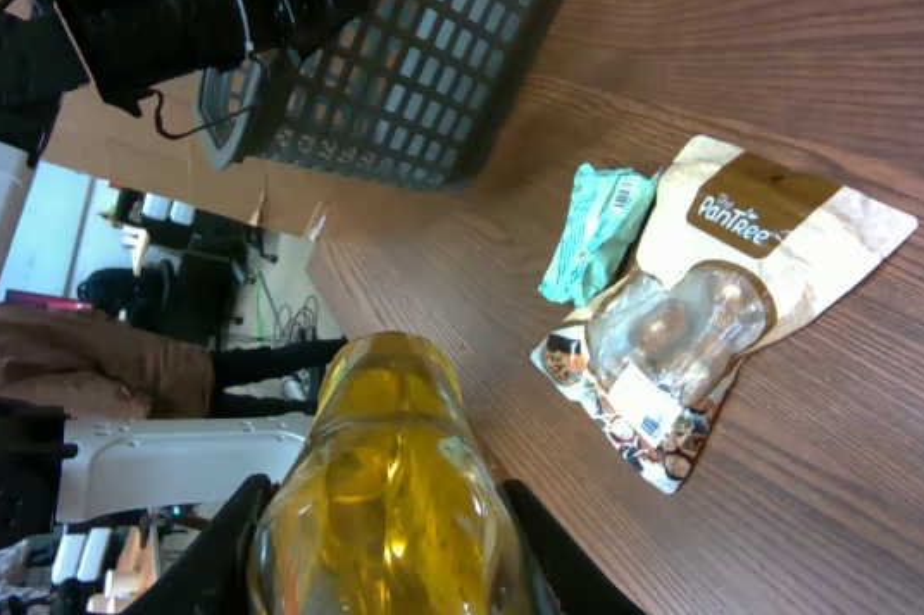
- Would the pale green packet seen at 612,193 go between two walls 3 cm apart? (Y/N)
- N
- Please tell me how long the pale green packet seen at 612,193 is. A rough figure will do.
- Around 11 cm, longest side.
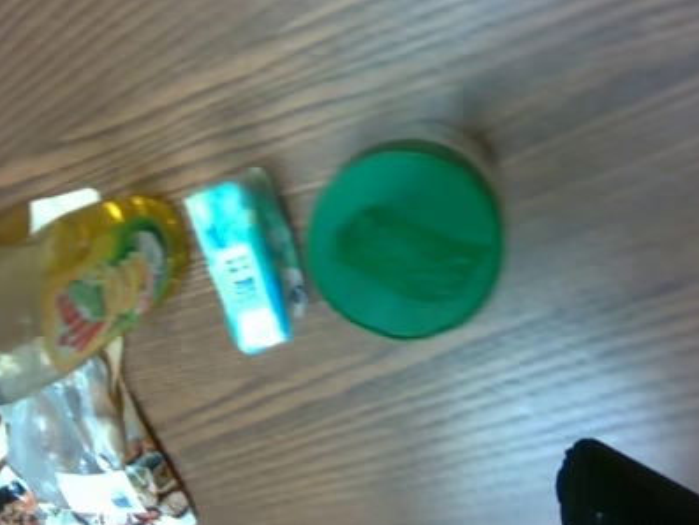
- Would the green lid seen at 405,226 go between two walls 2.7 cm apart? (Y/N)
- N
